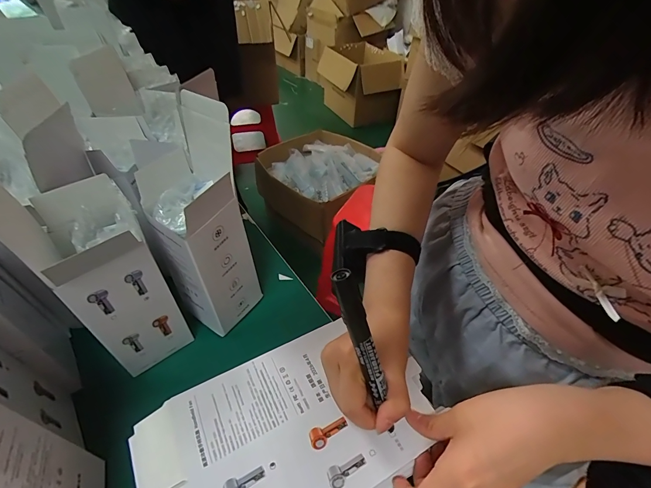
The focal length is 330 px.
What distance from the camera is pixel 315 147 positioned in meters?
1.593

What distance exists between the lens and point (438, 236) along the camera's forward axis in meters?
0.396

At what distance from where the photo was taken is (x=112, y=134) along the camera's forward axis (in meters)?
0.395

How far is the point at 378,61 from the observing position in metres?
2.227

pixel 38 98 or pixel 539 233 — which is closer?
pixel 539 233

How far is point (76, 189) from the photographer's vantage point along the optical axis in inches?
11.26

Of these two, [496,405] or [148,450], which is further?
[148,450]

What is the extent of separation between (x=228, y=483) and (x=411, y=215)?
28.0cm

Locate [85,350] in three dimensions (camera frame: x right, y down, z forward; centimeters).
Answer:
(-25.6, 11.4, 35.5)

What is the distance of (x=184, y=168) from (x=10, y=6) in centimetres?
155.5

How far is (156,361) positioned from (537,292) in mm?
395

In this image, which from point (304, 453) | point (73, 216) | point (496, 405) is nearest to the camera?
point (496, 405)

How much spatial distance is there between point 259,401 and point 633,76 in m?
0.313

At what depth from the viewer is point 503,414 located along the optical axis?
0.223 m

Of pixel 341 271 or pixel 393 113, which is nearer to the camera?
pixel 341 271

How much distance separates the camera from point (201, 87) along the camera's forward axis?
1.130 ft

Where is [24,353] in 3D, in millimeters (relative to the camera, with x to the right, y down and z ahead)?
(-260, 95, 287)

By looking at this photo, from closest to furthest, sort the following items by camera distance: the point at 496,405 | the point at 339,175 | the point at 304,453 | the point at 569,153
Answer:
the point at 569,153, the point at 496,405, the point at 304,453, the point at 339,175

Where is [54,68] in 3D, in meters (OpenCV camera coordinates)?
(-0.374, -0.242, 0.459)

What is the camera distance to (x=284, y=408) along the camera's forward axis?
0.932 ft

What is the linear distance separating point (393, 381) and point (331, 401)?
0.223ft

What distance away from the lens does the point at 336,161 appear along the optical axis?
58.38 inches

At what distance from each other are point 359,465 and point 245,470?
87 millimetres
